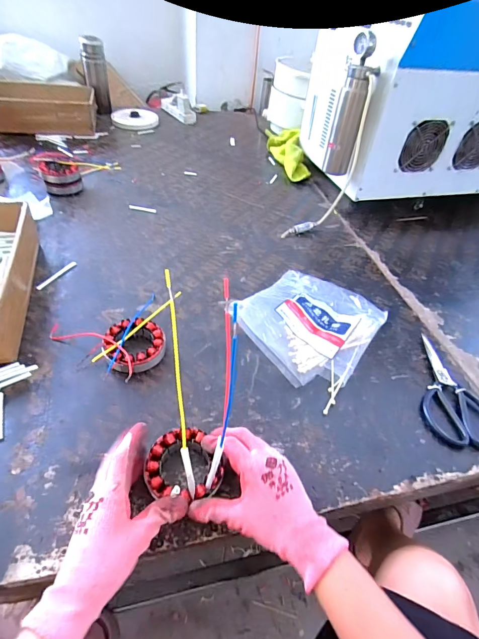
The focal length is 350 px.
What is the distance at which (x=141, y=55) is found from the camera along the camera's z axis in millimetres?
1654

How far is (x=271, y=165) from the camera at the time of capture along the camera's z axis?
107.3 cm

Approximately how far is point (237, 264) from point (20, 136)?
0.835 metres

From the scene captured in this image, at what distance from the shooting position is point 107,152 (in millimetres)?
1046

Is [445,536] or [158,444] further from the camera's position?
[445,536]

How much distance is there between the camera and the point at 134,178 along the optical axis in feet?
3.075

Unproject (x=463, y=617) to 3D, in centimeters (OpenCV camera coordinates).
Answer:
(20.6, 27.4, 32.0)

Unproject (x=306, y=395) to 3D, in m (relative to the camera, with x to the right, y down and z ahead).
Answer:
(0.097, 0.109, 0.502)

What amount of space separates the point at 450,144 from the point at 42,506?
1046 mm

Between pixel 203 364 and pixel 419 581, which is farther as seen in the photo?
pixel 203 364

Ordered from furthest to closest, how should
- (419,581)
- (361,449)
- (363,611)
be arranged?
(361,449) > (419,581) > (363,611)

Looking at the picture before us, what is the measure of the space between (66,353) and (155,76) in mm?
1707

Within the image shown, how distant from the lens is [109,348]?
48.3cm

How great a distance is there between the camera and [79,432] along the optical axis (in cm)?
42.9

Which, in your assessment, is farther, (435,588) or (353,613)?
(435,588)

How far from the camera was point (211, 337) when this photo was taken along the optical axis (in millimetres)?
563

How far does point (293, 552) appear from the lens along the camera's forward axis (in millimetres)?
310

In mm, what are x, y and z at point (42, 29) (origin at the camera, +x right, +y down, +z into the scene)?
(-843, -1242, 1493)

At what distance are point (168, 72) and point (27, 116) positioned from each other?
0.971m

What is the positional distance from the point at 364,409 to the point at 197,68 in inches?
56.84

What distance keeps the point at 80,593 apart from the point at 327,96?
3.559 ft

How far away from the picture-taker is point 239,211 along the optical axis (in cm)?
86.2

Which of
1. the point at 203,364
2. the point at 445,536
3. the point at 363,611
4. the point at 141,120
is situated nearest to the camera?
the point at 363,611
